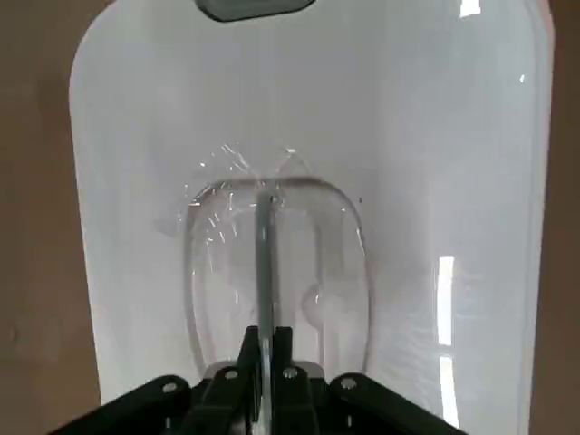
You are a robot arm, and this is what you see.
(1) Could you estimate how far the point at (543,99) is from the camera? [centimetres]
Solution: I'd estimate 14.7 cm.
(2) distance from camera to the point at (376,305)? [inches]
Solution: The camera is 7.0 in from the point at (376,305).
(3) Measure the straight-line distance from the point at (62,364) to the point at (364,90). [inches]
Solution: About 16.1 in.
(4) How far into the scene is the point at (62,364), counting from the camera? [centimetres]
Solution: Somewhere near 37.1 cm.
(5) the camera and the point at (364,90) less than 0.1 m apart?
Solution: no
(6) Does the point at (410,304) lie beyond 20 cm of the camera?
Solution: no
